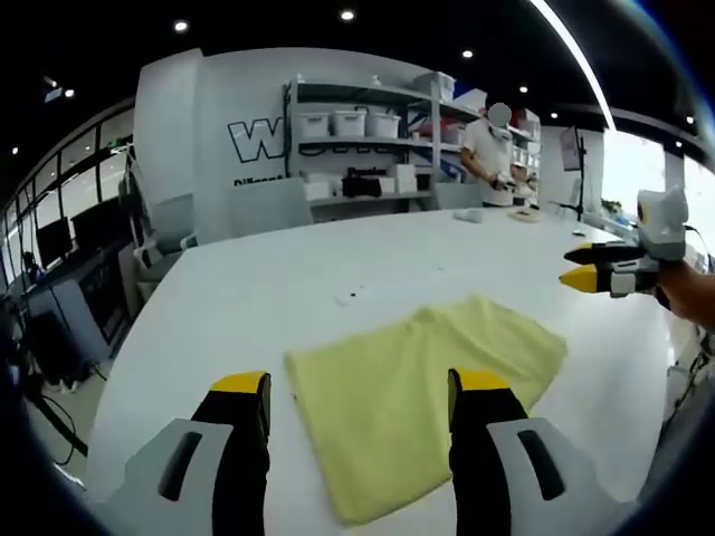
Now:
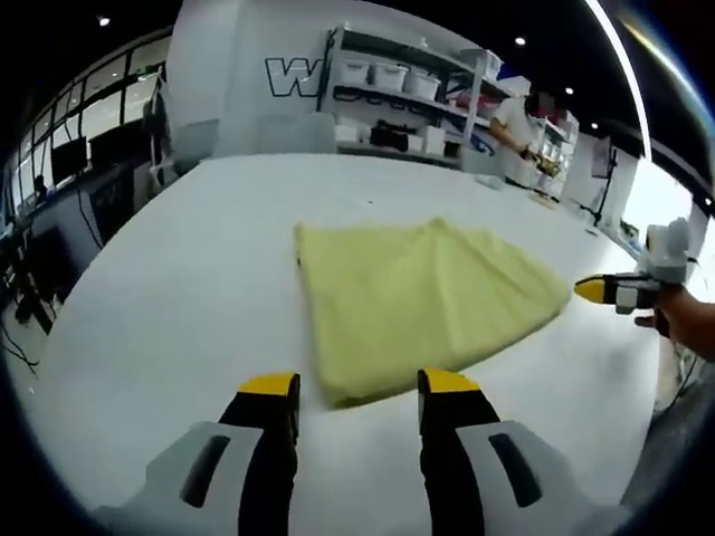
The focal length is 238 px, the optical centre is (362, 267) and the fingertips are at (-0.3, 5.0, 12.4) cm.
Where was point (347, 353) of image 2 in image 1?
[354, 492]
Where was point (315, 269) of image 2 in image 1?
[313, 408]
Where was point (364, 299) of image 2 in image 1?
[363, 435]
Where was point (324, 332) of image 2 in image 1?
[332, 477]
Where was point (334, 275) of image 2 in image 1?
[333, 409]
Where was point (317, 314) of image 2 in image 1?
[324, 459]
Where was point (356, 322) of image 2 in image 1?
[359, 461]
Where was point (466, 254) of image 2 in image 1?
[457, 348]
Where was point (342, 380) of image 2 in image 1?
[354, 515]
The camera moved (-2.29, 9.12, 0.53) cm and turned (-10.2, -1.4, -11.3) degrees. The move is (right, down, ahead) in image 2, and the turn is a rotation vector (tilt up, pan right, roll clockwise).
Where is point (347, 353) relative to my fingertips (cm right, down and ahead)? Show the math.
Match in image 1: (354, 492)
Lens distortion: too large to triangulate
Depth: about 14.9 cm
Right of the camera: about -1.0 cm
Down from the camera: about 5.6 cm
Offset = (right, down, depth) - fingertips = (-1.0, 5.6, 14.9) - (-0.3, 5.0, 12.4) = (-0.7, 0.6, 2.5) cm
Between the fingers? no
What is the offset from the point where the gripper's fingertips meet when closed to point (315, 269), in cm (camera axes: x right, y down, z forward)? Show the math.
Match in image 1: (313, 408)
Lens distortion: too large to triangulate
Depth: about 22.6 cm
Right of the camera = (x - centre x) * depth / focal length = (315 - 362) * 22.6 / 238 = -4.5 cm
Down from the camera = (y - centre y) * depth / focal length = (269 - 267) * 22.6 / 238 = 0.2 cm
Offset = (right, down, depth) - fingertips = (-4.5, 0.2, 22.6) - (-0.3, 5.0, 12.4) = (-4.2, -4.8, 10.2) cm
Between the fingers? no
